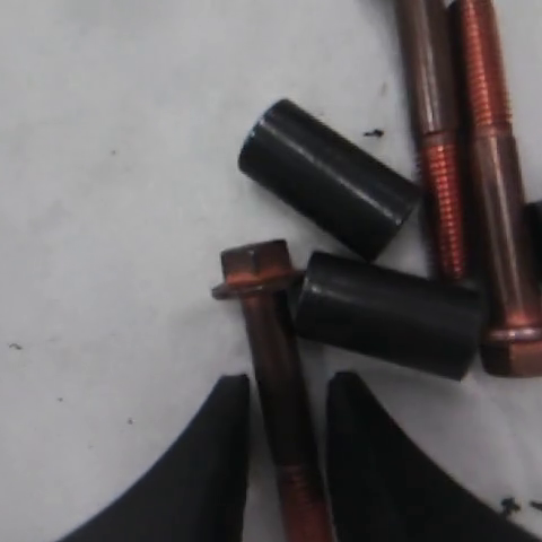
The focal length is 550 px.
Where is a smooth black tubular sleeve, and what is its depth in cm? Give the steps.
Location: (387, 313)
Edge pixels: (375, 357), (398, 271)
Apparent size = √((398 − 375)² + (357 − 271)²) = 89 px
Physical size ≈ 1.8 cm
Distance = focal length × physical size ÷ apparent size = 550 × 1.8 ÷ 89 = 11.1 cm
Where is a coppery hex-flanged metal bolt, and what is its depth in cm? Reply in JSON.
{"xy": [271, 361], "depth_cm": 11.3}
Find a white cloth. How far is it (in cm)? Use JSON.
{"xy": [66, 169], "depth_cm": 12.9}
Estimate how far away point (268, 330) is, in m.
0.113
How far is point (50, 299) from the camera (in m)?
0.132
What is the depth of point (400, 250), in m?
0.123
